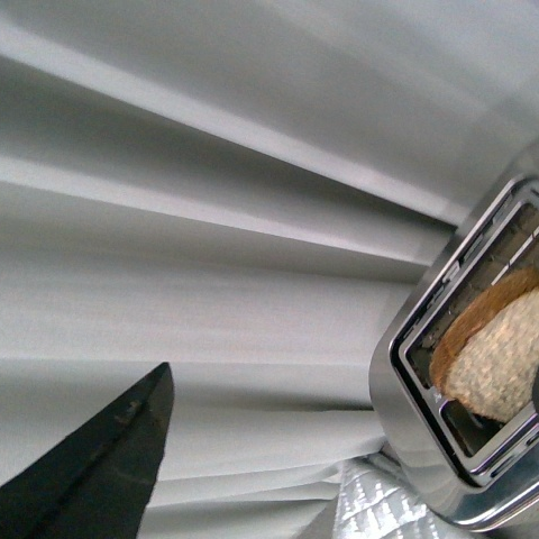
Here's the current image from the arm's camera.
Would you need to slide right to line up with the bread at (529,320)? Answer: yes
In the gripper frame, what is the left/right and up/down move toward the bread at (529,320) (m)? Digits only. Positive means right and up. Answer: (0.109, -0.069)
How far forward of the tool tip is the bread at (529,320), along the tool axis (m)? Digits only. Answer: 0.117
